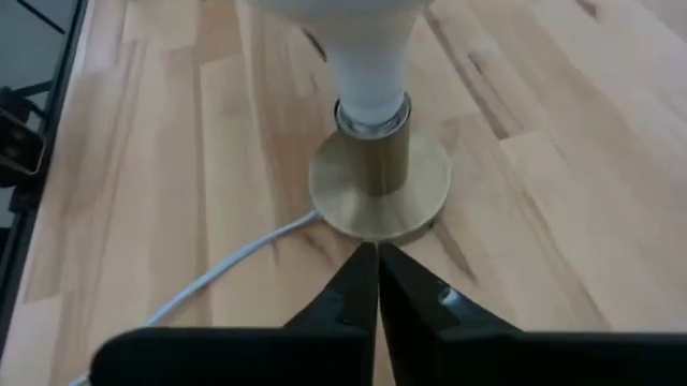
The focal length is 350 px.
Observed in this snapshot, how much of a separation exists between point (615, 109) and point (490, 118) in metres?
0.089

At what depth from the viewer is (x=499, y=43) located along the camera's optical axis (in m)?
0.300

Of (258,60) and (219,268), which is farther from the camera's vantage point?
(258,60)

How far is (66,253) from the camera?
0.252 metres

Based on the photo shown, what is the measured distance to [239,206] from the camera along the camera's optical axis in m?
0.254

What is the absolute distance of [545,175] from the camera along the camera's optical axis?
9.19 inches

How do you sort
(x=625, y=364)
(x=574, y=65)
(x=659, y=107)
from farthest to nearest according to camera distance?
(x=574, y=65)
(x=659, y=107)
(x=625, y=364)

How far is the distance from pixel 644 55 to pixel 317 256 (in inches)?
11.84

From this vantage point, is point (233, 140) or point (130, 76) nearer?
point (233, 140)

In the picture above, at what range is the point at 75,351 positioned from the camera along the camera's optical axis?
216 mm

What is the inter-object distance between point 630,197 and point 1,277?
0.436m

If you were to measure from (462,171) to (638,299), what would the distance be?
12.2cm

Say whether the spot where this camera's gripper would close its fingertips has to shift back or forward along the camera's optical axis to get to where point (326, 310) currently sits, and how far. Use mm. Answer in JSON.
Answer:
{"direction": "back", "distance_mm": 46}

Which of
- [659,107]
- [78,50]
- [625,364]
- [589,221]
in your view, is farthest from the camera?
[78,50]

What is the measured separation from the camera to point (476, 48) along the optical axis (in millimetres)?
300

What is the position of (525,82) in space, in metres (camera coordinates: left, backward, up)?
(-0.145, -0.275, 0.091)

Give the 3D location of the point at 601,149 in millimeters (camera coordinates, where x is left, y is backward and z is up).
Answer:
(-178, -237, 32)

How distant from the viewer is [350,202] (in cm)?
24.0

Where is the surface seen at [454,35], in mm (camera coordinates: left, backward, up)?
(-100, -312, 144)

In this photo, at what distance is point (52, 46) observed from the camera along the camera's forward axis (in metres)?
0.386

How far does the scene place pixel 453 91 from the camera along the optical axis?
0.919 feet

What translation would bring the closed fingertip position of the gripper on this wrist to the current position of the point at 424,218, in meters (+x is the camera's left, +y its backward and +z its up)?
(-0.040, -0.111, 0.004)

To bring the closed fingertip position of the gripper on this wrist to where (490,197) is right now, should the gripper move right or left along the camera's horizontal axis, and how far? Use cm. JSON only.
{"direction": "right", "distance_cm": 8.7}

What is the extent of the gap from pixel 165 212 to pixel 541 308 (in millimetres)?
259

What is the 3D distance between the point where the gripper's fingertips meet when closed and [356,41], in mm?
75

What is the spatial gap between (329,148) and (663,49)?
27.7 centimetres

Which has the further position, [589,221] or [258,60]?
[258,60]
